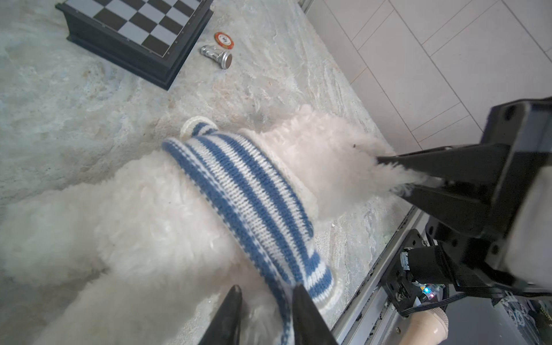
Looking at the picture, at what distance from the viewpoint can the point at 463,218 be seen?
0.370 feet

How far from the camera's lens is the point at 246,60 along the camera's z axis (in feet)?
1.356

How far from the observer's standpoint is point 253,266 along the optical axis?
0.344ft

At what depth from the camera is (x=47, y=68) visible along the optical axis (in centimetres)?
22.8

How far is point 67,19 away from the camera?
234mm

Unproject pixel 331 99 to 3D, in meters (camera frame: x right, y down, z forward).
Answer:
(0.177, -0.216, 0.526)

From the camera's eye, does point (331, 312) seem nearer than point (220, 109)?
Yes

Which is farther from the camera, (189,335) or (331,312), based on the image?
(331,312)

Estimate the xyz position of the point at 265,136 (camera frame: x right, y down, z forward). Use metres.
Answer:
(-0.001, -0.032, 0.138)

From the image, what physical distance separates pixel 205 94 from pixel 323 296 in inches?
12.68

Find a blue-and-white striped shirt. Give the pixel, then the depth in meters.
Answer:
[244, 185], 0.108 meters

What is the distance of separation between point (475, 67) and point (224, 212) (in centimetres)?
70.0

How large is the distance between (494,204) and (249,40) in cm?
49.5

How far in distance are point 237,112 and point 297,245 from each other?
28.9cm

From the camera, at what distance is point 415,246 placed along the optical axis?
436 mm

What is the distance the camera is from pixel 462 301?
45.9cm

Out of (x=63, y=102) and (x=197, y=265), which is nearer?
(x=197, y=265)

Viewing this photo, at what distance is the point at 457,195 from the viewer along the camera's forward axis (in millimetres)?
115
